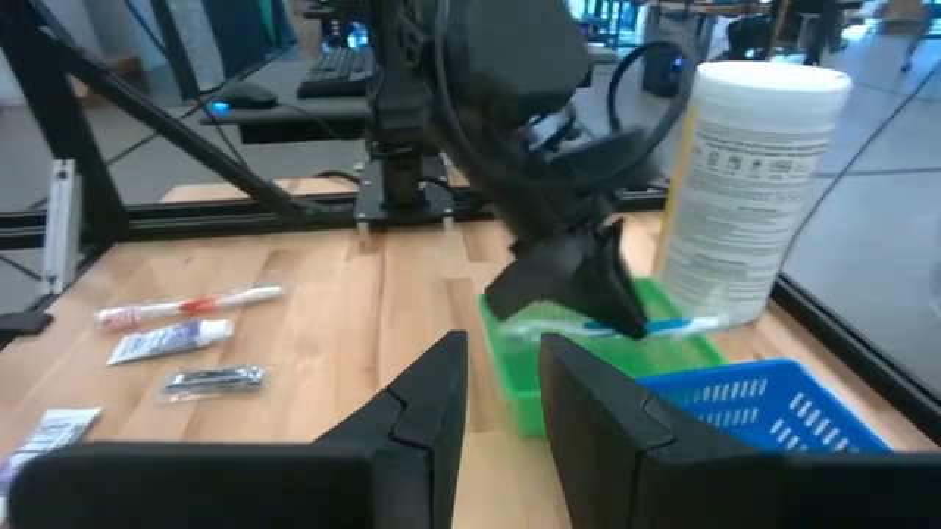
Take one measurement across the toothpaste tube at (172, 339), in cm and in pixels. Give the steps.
True size ≈ 10.1 cm
Opposite edges: (111, 353), (230, 326)
Size in pixels = √((230 - 111)² + (353 - 326)²) = 122 px
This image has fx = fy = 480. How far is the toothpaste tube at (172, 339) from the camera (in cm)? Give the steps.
Distance = focal length × true size / size in pixels = 480 × 10.1 / 122 = 39.7 cm
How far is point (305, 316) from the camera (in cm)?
45.2
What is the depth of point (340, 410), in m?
0.356
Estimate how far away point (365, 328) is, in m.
0.437
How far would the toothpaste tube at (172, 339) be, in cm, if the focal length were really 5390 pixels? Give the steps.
Distance = focal length × true size / size in pixels = 5390 × 10.1 / 122 = 446.2 cm
